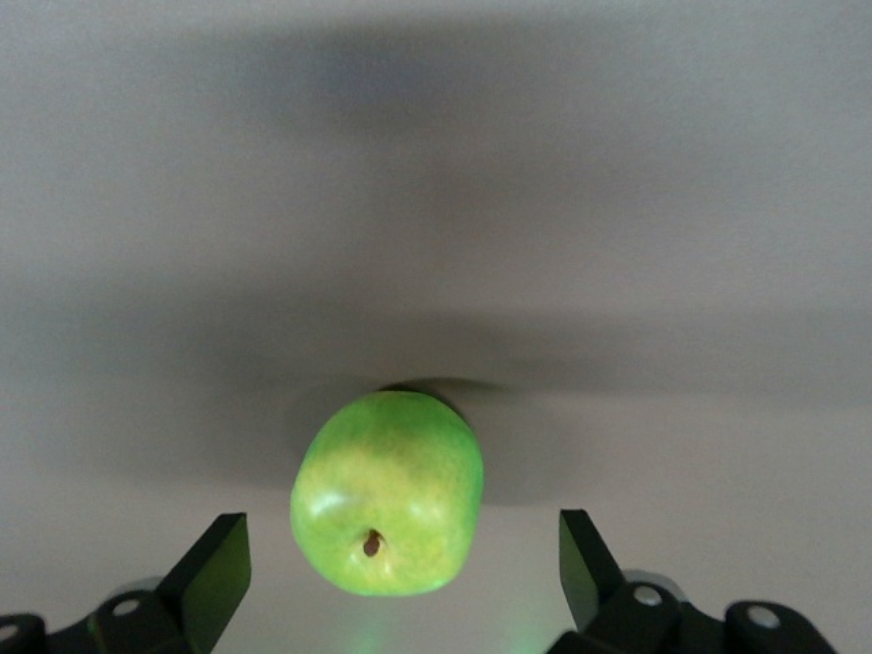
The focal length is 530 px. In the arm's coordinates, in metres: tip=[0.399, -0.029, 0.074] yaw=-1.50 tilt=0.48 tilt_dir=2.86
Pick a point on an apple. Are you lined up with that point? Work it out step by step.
Apple: pixel (390, 492)
Spot straight below the gripper: (444, 368)
Gap right in the picture ≈ -0.011 m
Gap up in the picture ≈ -0.015 m
Picture right, in the arm's axes = (cos(yaw), sin(yaw)) = (cos(-1.50), sin(-1.50)) = (0.071, -0.997)
Picture up, in the arm's axes = (-sin(yaw), cos(yaw)) = (0.997, 0.071)
Move = gap right · picture right + gap up · picture up = -0.011 · (0.071, -0.997) + (-0.015) · (0.997, 0.071) = (-0.016, 0.010) m
New position = tip + move = (0.399, -0.029) + (-0.016, 0.010) = (0.383, -0.019) m
Length of the move = √((-0.016)² + 0.010²) = 0.019 m
Lined up (within 0.02 m)? 0.019 < 0.02, so yes
